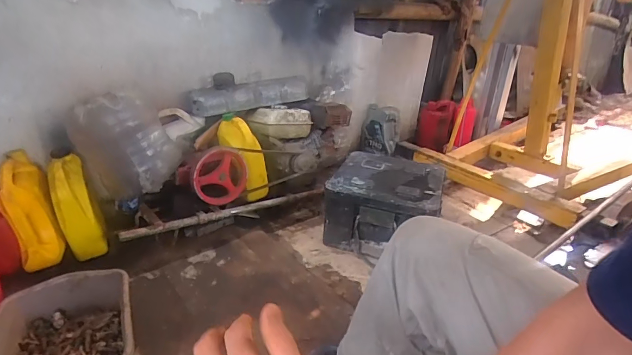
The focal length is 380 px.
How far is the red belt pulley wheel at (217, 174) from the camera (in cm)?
125.9
